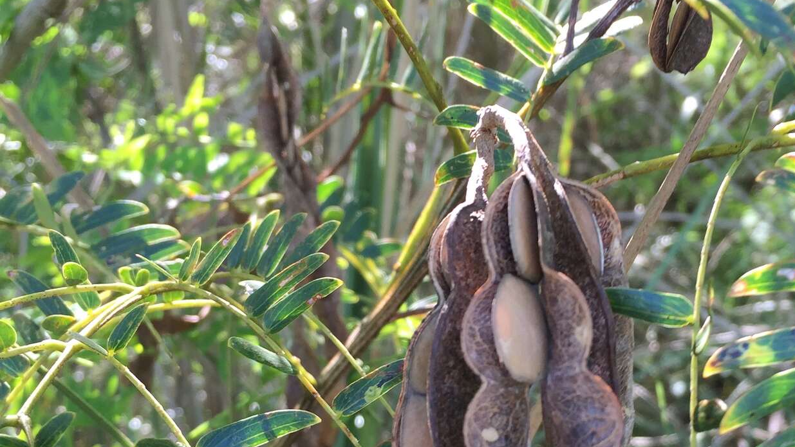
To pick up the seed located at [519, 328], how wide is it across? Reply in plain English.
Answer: Around 0.2 in across.
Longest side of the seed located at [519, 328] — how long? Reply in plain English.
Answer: It's 0.4 in long.
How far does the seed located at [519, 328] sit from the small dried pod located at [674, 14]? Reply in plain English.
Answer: About 2.5 in.
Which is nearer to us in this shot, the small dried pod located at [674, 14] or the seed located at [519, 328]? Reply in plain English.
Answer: The seed is the nearer one.
